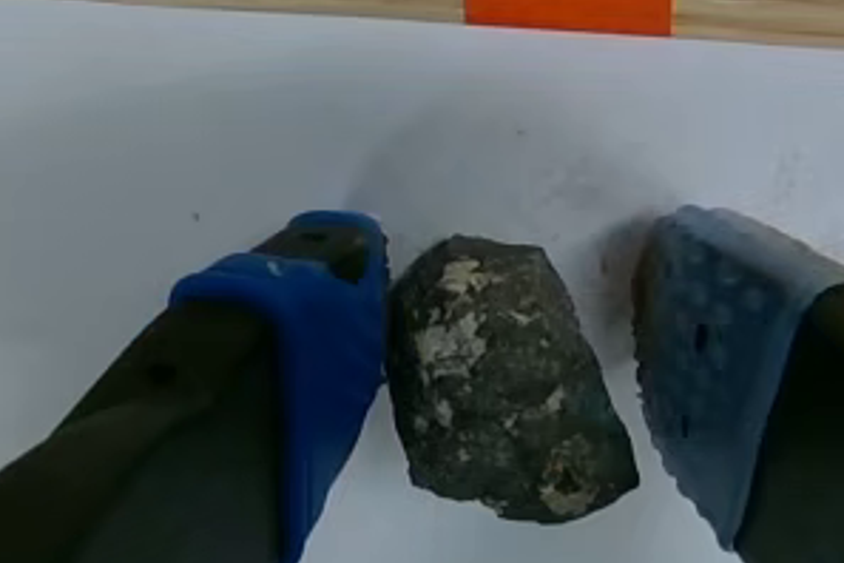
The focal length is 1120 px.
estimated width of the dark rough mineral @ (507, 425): 2.3 centimetres
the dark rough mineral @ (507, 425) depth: 11.7 centimetres
